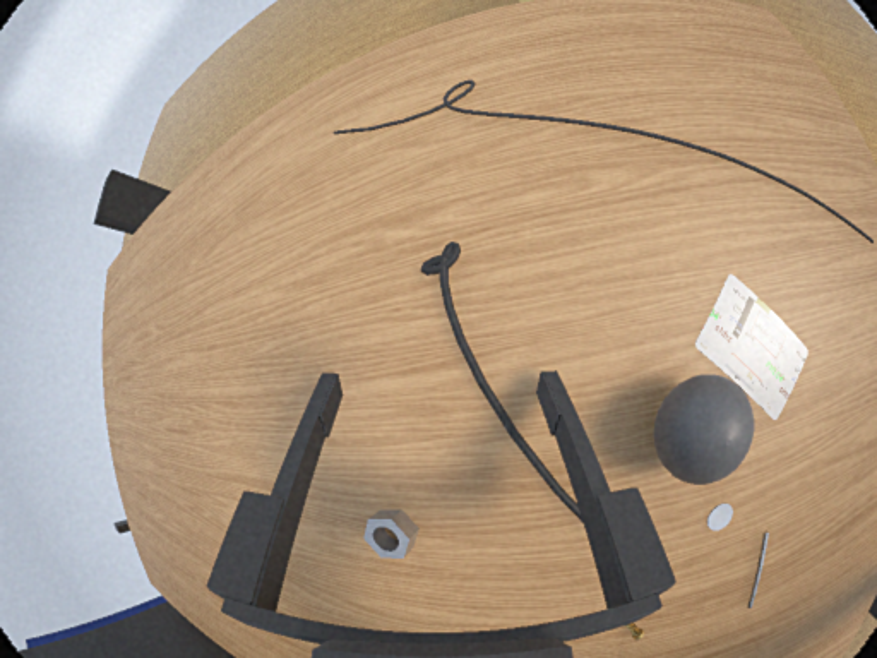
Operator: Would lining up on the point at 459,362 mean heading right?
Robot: yep
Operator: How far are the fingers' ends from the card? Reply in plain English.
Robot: From the fingertips, the distance to the card comes to 19.5cm.
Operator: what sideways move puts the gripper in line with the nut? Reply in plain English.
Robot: In the left-right direction, the nut is displaced from the claw by 3.8cm to the left.
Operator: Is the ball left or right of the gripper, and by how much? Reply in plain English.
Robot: The lateral offset of the ball from the gripper fingertips is 11.3cm to the right.
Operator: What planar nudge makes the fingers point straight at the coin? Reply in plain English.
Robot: For a straight-on approach to the coin, shift the end effector 17.8cm to the right and 5.8cm down.
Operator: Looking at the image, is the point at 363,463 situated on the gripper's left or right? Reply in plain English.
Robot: To center on the point at 363,463, the arm must translate left.
